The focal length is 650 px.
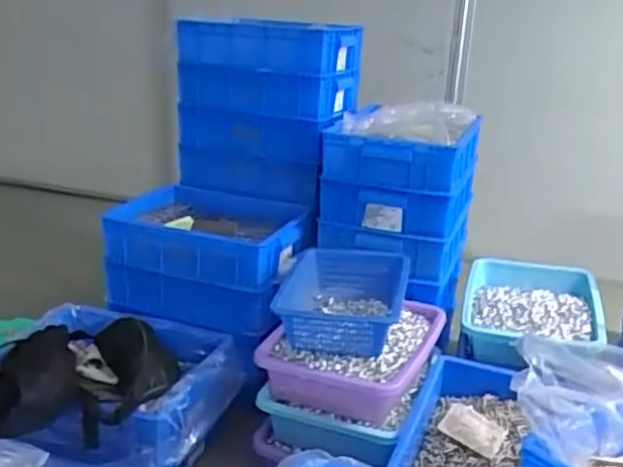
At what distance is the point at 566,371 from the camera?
1.09m

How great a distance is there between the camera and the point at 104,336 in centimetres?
134.5

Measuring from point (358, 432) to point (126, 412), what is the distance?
411 mm

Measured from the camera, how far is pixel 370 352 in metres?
1.16

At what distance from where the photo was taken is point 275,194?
5.158 ft

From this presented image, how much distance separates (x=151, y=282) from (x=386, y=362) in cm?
58.6

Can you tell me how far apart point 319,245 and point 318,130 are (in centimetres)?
26.5

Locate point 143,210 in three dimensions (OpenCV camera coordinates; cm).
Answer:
(-41.1, -5.5, 157.9)

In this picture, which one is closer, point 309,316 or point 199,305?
point 309,316

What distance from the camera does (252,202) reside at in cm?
161.3

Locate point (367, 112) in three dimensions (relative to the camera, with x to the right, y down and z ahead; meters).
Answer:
(0.144, -0.309, 1.646)

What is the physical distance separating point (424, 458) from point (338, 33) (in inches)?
37.87

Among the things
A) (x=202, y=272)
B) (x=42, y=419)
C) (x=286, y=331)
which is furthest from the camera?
(x=202, y=272)

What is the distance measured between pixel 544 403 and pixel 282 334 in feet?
1.74

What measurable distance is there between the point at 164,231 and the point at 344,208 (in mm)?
401

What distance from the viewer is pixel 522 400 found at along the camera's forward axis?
89.9cm

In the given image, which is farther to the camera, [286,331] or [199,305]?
[199,305]

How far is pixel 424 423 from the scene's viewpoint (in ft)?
3.96

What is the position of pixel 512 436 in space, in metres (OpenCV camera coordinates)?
(0.376, 0.379, 1.206)

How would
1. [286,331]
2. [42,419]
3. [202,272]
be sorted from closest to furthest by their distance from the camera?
[42,419]
[286,331]
[202,272]

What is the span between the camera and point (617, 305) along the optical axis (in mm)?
1944

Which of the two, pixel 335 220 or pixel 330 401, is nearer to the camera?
pixel 330 401

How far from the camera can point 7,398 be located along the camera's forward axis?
105.8 cm
